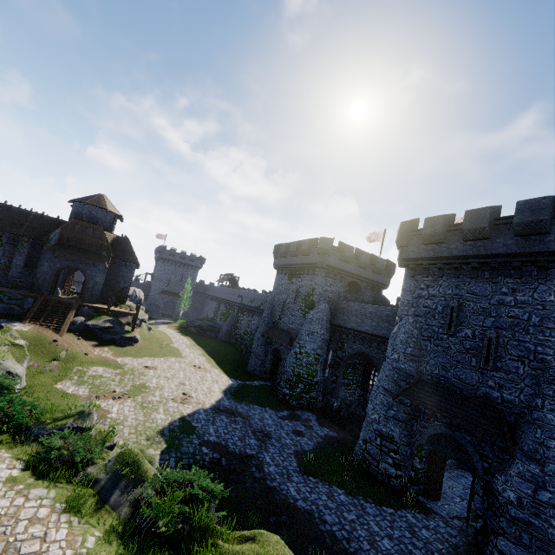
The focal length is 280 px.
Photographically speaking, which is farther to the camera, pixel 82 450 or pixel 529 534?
pixel 529 534

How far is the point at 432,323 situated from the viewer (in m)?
17.7

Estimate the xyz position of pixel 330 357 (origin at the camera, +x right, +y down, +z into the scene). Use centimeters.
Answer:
(541, 814, 2817)

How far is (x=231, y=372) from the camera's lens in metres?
32.8

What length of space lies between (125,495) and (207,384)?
1779 cm

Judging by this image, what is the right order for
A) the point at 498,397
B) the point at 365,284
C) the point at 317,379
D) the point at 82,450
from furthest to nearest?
the point at 365,284, the point at 317,379, the point at 498,397, the point at 82,450

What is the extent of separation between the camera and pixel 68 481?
873cm

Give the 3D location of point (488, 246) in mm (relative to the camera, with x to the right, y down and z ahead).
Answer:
(11836, -1726, 15555)

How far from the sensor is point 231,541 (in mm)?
7391

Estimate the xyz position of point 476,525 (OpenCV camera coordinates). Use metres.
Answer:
(9.55, 11.93, 13.32)

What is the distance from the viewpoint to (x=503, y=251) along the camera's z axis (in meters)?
14.8

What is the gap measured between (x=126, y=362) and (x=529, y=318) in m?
30.8

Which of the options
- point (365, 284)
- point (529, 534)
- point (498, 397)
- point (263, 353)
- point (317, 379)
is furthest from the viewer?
point (263, 353)

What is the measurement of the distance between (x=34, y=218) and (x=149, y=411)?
30272 mm

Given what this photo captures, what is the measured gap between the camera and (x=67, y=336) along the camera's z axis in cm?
2595

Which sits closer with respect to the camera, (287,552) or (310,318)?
(287,552)

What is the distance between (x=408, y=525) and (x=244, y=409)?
13.0 meters

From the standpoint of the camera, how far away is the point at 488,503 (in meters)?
13.3

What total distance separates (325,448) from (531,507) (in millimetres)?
10996

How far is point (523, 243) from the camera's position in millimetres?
14211

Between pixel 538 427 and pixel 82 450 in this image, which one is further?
pixel 538 427

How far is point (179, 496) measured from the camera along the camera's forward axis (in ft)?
26.1

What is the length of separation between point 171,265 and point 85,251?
3821 cm
